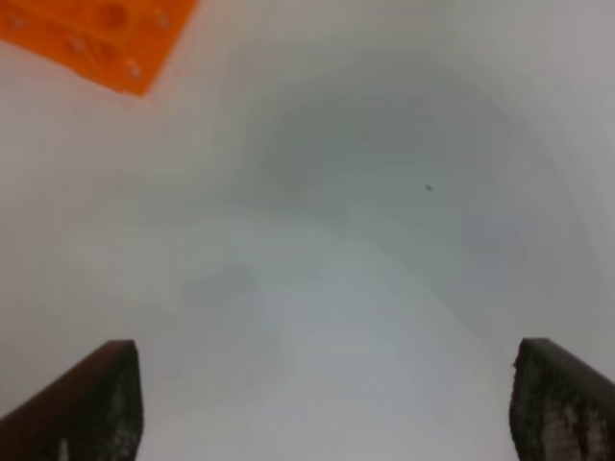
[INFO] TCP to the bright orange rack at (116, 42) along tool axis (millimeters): 206
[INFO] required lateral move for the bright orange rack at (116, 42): left
